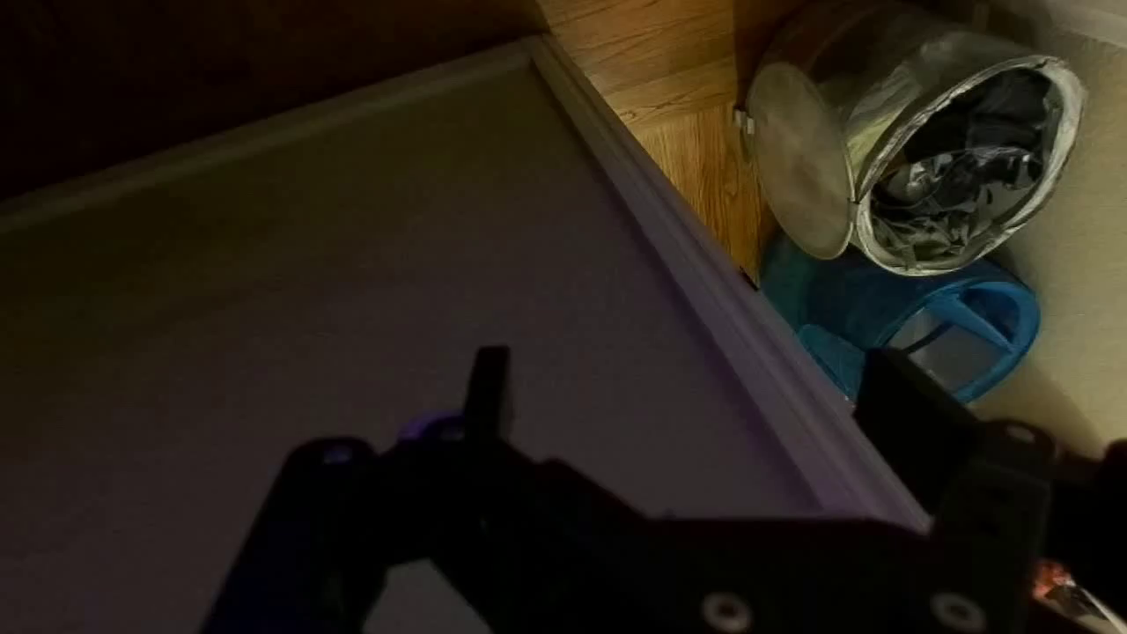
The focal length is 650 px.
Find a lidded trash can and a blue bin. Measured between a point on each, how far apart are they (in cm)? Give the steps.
Lidded trash can: pixel (917, 78), depth: about 118.5 cm
Blue bin: pixel (844, 294), depth: about 167.8 cm
Difference in the image plane: about 38.5 cm
Depth difference = 167.8 - 118.5 = 49.3 cm
Distance = sqrt(difference in the image plane^2 + depth difference^2) = sqrt(38.5^2 + 49.3^2) = 62.6 cm
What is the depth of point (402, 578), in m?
0.466
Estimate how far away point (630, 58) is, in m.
1.466
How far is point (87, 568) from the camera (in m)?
0.541
